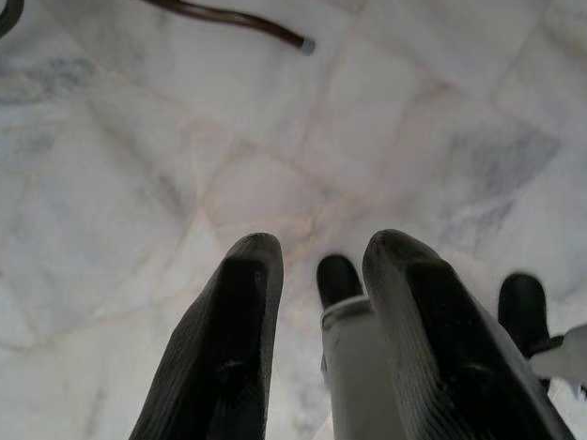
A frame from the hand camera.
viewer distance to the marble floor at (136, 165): 0.700 m
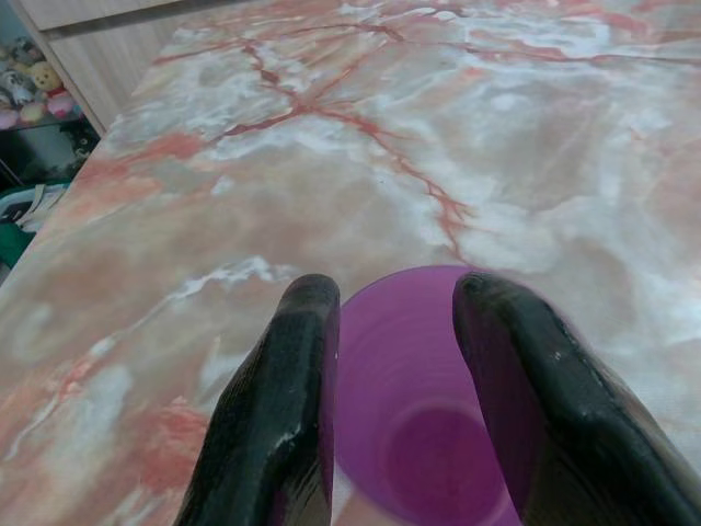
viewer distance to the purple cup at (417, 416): 0.190 m
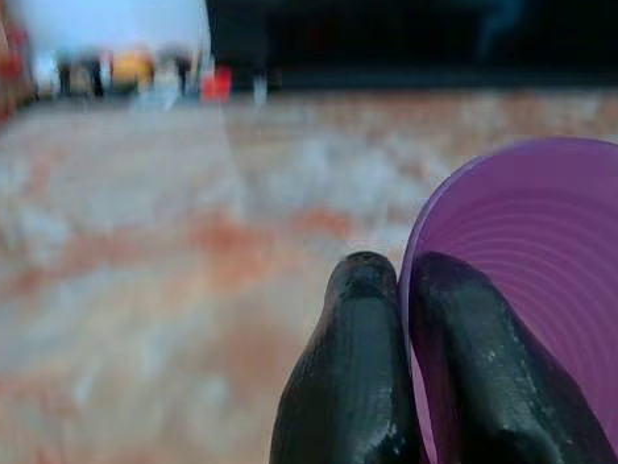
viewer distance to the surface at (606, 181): 0.116 m
